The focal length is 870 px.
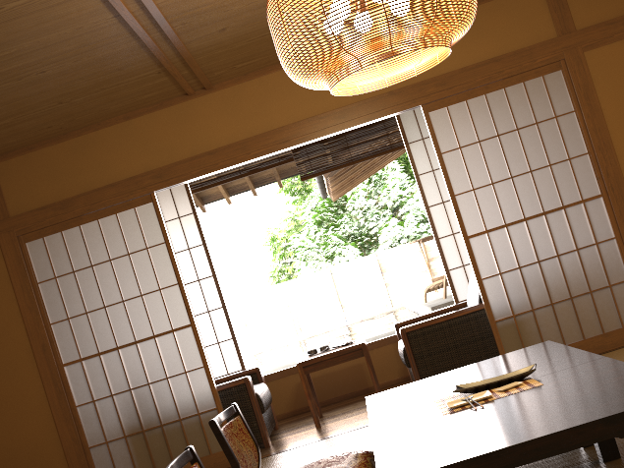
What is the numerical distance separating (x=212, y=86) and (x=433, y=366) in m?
2.47

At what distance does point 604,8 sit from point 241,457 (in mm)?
3854

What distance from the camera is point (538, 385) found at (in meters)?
3.31

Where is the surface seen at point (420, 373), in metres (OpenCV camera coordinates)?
(0.77, 0.99, 6.13)

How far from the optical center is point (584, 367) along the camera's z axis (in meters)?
3.41

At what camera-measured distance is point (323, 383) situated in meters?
7.48

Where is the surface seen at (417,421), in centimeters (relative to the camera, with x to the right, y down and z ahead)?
(41, 73, 337)

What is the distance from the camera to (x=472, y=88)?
19.3 feet

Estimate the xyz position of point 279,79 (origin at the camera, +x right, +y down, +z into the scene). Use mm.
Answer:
(-219, -1039, 5937)

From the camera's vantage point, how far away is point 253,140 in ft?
19.4

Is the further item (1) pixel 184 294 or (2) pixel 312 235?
(2) pixel 312 235

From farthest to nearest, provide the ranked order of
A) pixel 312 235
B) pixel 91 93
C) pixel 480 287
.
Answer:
pixel 312 235 > pixel 480 287 > pixel 91 93

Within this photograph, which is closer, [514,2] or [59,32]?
[59,32]

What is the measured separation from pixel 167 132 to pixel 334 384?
2.77 metres

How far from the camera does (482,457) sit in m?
2.52

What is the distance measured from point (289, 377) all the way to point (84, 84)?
134 inches

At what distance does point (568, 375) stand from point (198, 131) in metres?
3.37

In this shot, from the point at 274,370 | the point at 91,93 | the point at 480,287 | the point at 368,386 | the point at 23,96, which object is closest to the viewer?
the point at 23,96

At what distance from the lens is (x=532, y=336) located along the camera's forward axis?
8.49 metres

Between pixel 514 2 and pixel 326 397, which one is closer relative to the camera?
pixel 514 2

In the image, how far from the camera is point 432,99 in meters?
5.88

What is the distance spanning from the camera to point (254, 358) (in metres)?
11.8

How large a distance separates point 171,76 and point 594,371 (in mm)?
3275
